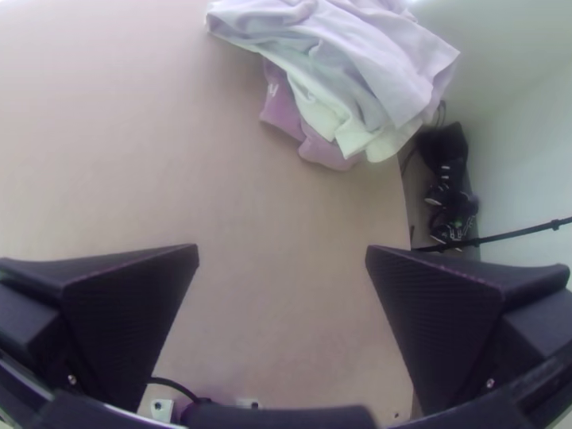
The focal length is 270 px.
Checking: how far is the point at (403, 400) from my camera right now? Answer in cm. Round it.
28
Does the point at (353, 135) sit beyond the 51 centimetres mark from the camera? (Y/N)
N
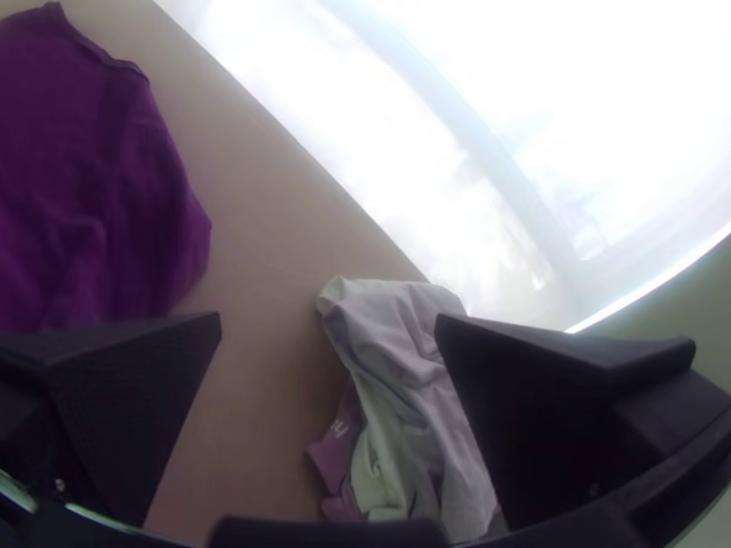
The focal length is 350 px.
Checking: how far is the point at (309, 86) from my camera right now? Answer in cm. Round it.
65
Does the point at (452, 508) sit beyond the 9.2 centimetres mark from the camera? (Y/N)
Y
